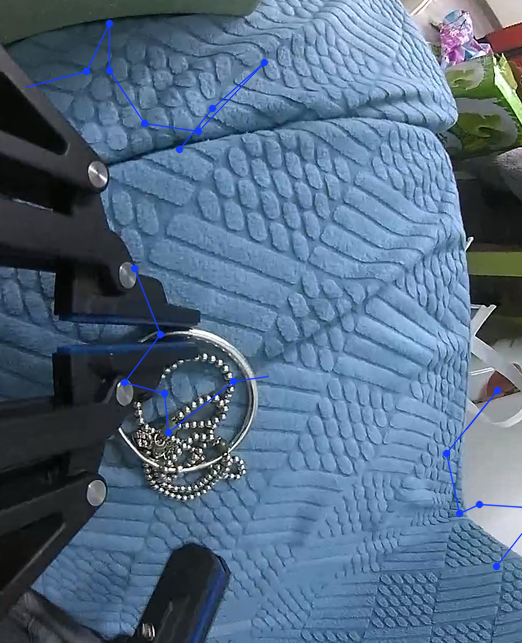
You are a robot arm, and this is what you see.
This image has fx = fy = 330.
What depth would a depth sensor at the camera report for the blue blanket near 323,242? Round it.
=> about 15 cm
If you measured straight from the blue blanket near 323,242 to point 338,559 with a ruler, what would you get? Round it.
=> about 24 cm
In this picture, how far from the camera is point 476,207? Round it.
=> about 54 cm
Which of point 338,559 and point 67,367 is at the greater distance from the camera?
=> point 338,559
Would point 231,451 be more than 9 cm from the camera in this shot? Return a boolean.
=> true
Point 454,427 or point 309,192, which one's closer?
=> point 309,192
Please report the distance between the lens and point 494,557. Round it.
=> about 19 cm
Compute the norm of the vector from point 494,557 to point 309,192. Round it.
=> about 35 cm
